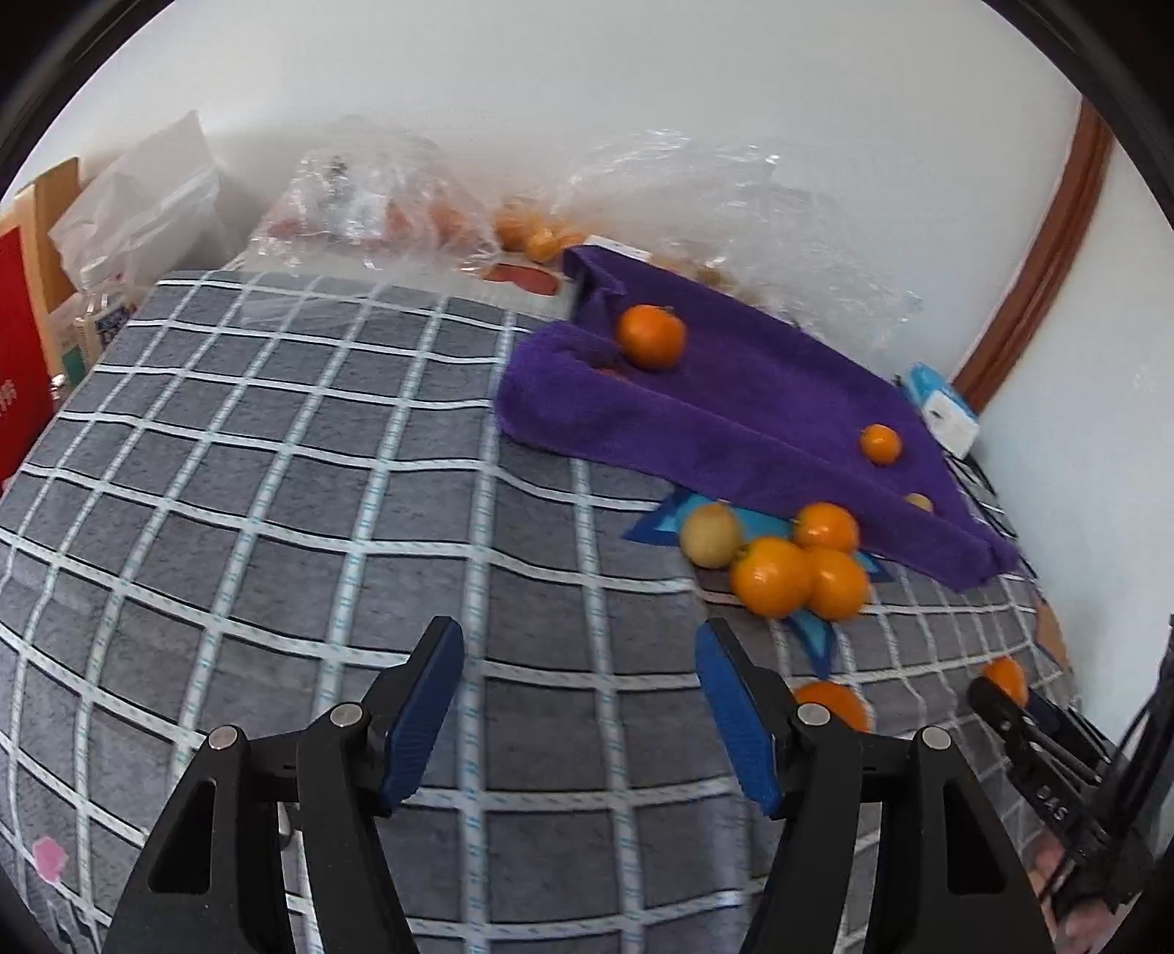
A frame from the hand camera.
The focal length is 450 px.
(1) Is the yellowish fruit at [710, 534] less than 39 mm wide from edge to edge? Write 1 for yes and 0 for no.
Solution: 1
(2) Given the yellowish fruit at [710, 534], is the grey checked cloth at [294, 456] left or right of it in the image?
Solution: left
